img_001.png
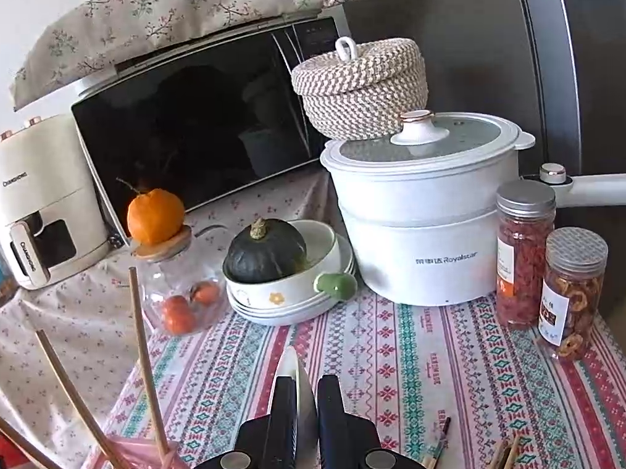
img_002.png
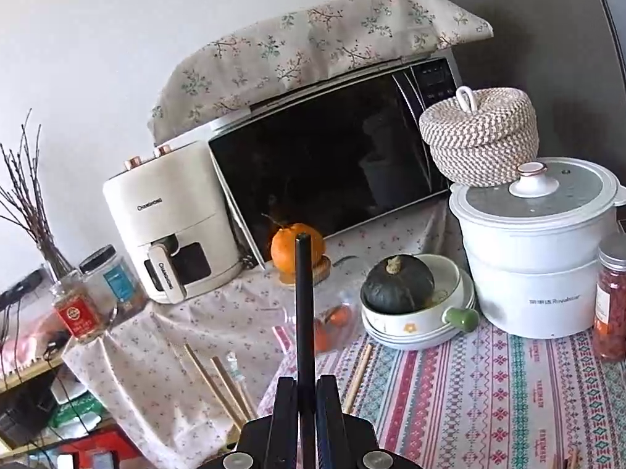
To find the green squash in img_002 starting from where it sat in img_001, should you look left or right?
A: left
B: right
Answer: B
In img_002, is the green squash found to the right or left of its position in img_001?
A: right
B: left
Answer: A
